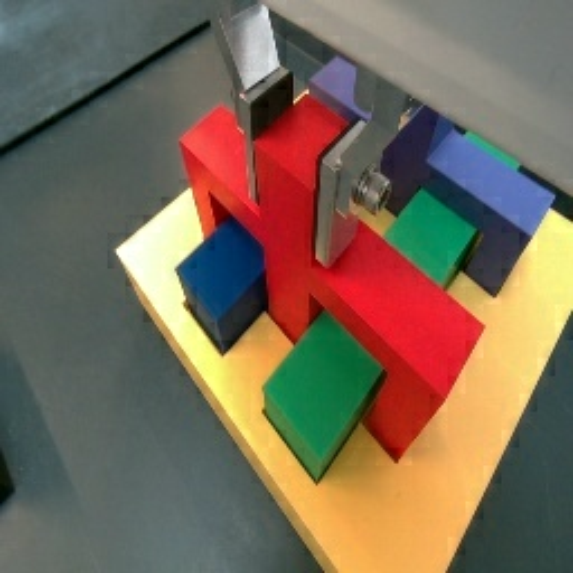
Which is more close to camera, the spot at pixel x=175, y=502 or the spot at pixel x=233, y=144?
The spot at pixel x=233, y=144 sits closer.
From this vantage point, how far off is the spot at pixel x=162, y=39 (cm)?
That's 43.2 centimetres.
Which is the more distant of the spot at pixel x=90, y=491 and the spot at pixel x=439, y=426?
the spot at pixel x=90, y=491
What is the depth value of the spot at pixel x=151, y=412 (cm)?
The depth is 24.2 centimetres.
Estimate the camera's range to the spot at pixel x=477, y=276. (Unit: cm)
Somewhere near 21.4 centimetres.
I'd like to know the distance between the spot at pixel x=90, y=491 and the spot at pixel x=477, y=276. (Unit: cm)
roughly 26.4 centimetres
